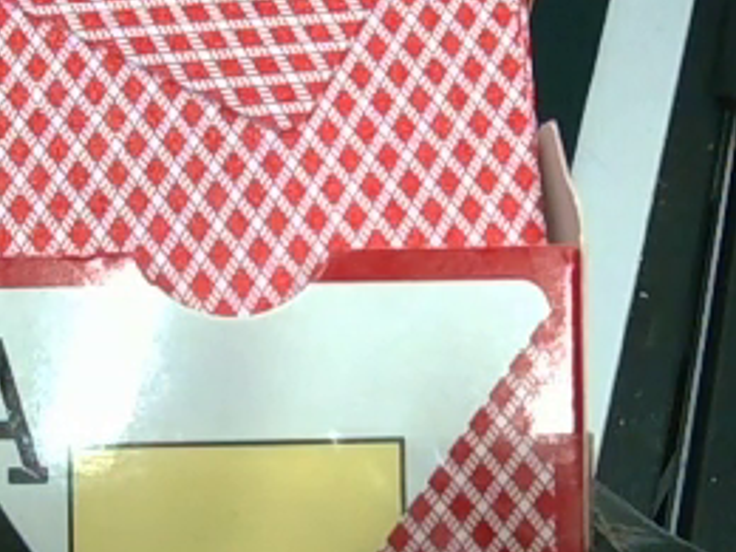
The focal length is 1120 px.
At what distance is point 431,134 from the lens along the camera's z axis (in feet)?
0.363

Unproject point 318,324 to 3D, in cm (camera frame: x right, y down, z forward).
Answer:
(-0.5, 0.4, 10.1)

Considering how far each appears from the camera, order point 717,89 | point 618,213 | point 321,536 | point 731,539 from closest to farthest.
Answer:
point 321,536, point 731,539, point 618,213, point 717,89

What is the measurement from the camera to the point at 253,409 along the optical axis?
100 millimetres

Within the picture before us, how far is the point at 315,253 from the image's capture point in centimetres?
10.4

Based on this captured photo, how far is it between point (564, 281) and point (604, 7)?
1.350ft

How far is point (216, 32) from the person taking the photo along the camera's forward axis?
11.1 cm

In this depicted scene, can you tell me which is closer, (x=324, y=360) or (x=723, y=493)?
(x=324, y=360)

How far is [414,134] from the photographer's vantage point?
0.362ft

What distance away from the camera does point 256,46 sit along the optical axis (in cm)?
11.1

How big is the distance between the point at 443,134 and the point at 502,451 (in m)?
0.032

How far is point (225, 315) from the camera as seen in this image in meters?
0.101

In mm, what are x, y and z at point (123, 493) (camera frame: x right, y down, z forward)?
(-22, 19, 98)

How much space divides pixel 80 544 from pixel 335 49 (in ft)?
0.176

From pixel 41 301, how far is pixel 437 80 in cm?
4.5

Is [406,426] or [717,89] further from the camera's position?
[717,89]

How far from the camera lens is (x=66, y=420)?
0.098 meters

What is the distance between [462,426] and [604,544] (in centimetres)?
1.8

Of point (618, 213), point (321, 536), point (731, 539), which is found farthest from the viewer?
point (618, 213)

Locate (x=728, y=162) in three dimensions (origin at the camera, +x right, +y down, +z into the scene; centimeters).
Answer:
(14.9, -4.7, 47.4)

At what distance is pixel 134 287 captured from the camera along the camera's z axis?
0.100 m

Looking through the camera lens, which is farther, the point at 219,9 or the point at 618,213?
the point at 618,213
